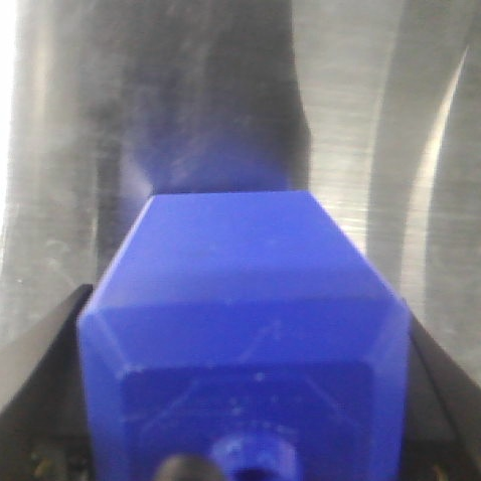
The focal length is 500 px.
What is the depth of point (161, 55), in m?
0.12
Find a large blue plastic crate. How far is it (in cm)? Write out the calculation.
Pixel: (238, 324)
Edges: (79, 337), (407, 337)
Apparent span = 407 - 79 = 328 px
Real span ≈ 4.5 cm
Distance = focal length * real span / apparent span = 500 * 4.5 / 328 = 6.9 cm
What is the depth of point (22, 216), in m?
0.13
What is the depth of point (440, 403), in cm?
7.8
